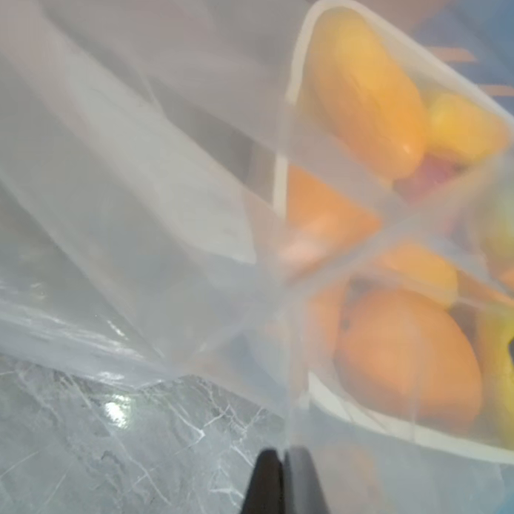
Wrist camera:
* **real length of the yellow fruit at (369,95):** 11.2 centimeters.
* **the yellow fruit at (369,95) est. width:** 6.0 centimeters.
